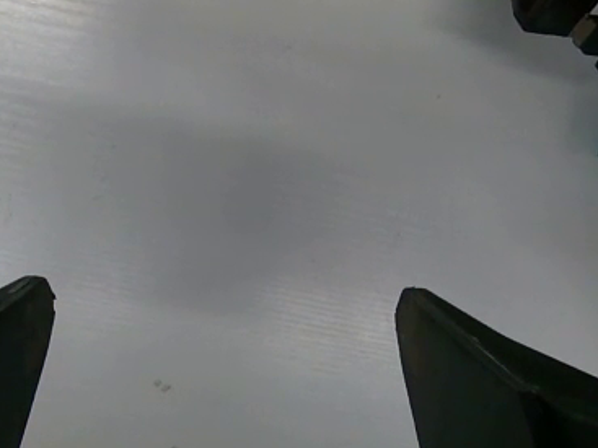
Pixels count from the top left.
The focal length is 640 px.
### please estimate depth for point column 302, row 59
I need it in millimeters. Number only.
291

### depth from camera for point column 233, row 308
I need it in millimeters. Number only.
320

### How far is point column 274, row 17 from me, looking through this camera in millimeters? Number only.
282

